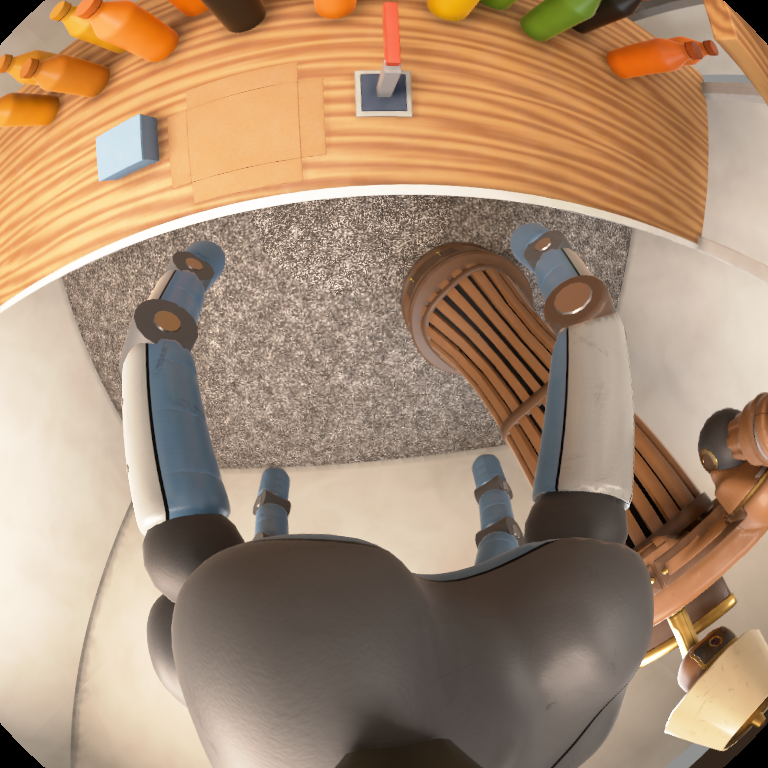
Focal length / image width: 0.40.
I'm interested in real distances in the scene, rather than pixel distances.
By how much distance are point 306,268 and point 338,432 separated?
104.4 cm

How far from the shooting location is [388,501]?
185.1cm

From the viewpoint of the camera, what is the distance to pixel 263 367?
1630mm

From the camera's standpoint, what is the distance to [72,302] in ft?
3.894

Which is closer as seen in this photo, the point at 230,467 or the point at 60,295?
the point at 60,295

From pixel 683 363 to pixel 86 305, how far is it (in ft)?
11.378

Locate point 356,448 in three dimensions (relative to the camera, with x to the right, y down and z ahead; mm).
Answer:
(-186, 435, 2048)

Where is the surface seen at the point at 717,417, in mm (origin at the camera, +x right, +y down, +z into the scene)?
(570, 57, 302)

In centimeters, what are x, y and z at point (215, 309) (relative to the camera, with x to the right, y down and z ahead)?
(-87.3, -38.6, 140.5)

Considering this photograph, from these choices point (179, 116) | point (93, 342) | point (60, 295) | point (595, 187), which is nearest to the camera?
point (179, 116)

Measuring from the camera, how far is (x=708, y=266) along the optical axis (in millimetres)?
826

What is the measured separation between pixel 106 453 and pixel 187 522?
2438mm

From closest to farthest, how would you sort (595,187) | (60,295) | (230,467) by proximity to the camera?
(595,187), (60,295), (230,467)

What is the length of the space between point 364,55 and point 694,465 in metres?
2.102

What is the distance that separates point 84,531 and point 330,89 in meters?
2.414

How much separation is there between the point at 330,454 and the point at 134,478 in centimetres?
209.0

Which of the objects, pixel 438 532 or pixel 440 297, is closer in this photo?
pixel 440 297

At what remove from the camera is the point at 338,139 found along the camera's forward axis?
422 millimetres

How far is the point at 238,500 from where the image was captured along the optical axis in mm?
1838

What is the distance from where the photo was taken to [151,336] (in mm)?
64

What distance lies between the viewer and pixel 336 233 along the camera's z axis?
4.198 feet

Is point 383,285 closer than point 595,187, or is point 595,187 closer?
point 595,187

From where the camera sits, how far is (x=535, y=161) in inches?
17.95
